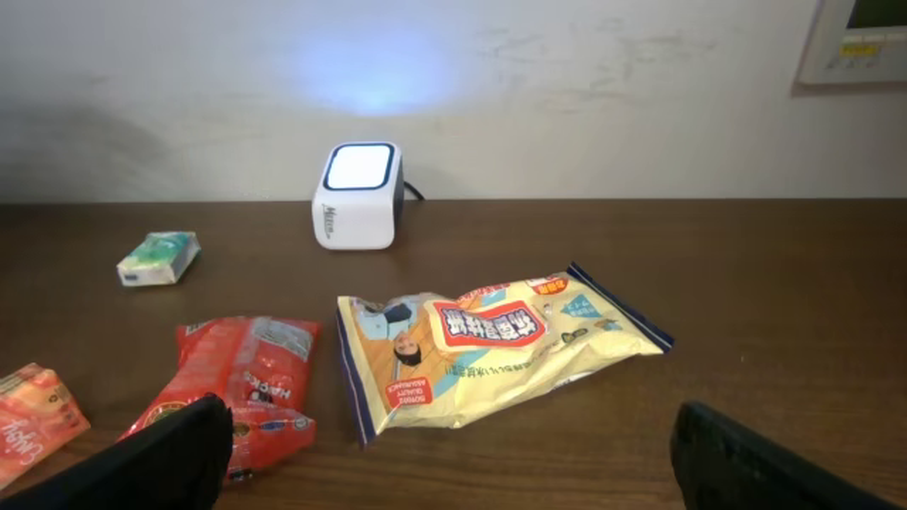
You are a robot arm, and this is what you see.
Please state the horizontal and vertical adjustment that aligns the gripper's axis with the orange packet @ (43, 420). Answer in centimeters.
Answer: 25.4cm to the left; 14.1cm down.
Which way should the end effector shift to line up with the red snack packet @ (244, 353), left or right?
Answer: Left.
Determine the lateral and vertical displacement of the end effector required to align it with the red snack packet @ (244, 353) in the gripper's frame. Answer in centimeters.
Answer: 13.8cm to the left; 11.7cm down.
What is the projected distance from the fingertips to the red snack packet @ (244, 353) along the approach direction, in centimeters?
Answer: 17.8cm.
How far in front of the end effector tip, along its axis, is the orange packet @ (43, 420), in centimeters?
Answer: 14.1cm.
